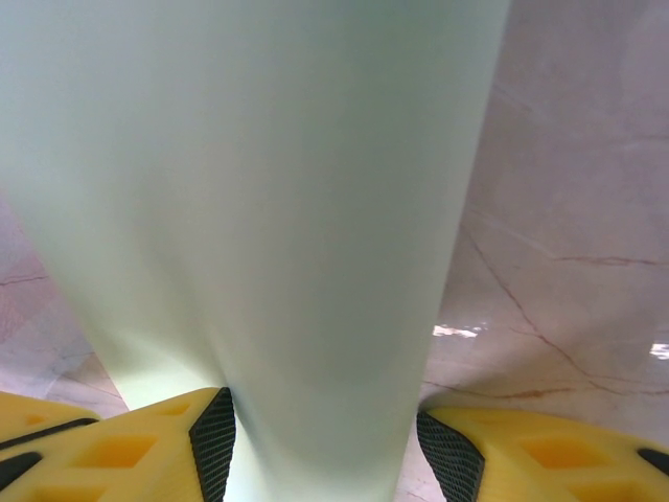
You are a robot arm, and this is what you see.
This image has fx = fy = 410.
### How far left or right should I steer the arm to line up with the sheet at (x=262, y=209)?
0.4 inches left, approximately.

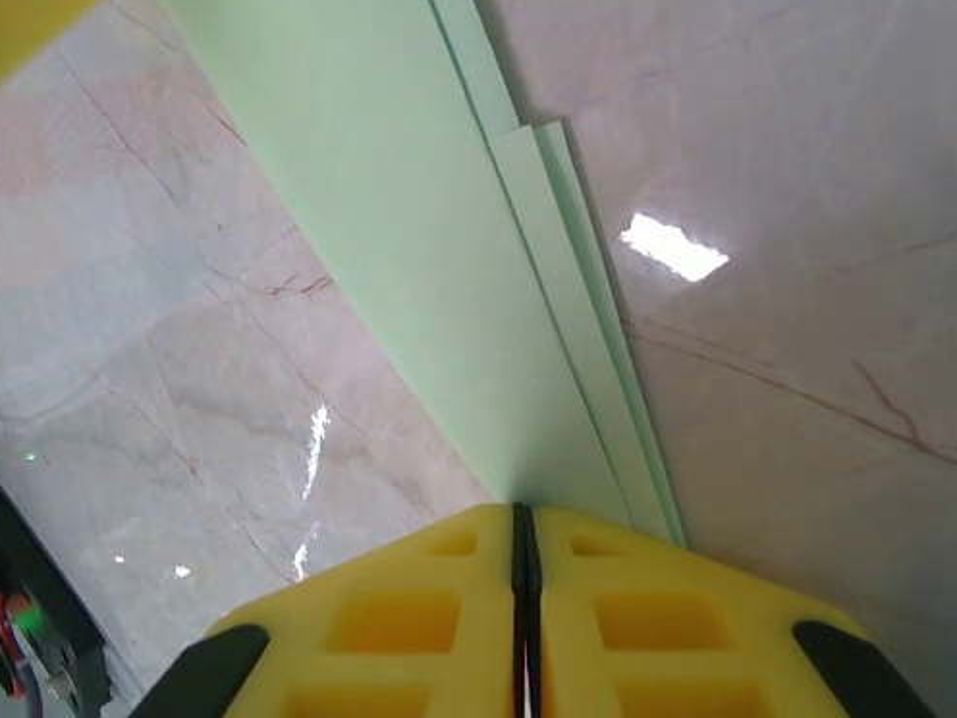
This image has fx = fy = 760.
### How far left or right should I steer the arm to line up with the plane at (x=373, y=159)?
0.7 inches left, approximately.

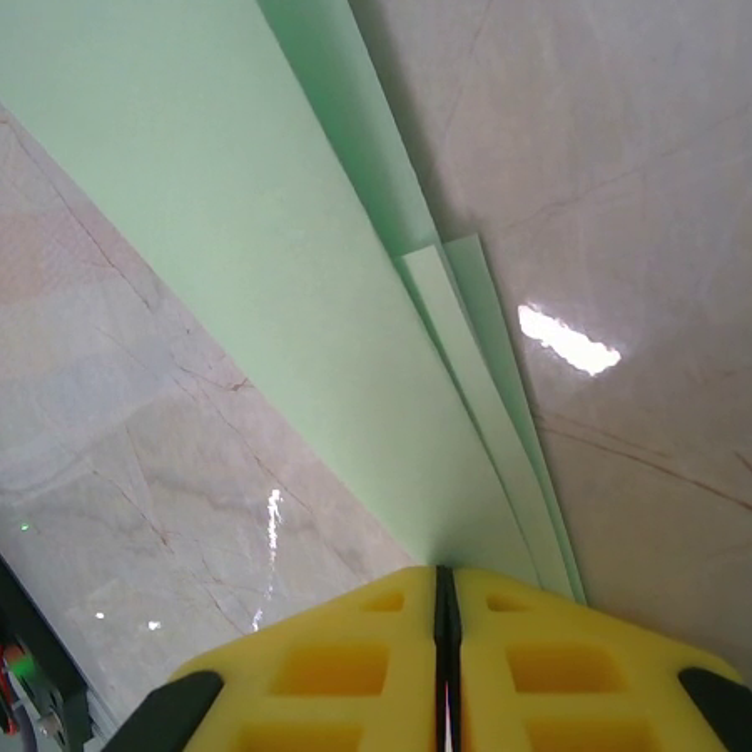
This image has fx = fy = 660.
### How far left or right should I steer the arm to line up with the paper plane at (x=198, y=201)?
1.6 inches left, approximately.

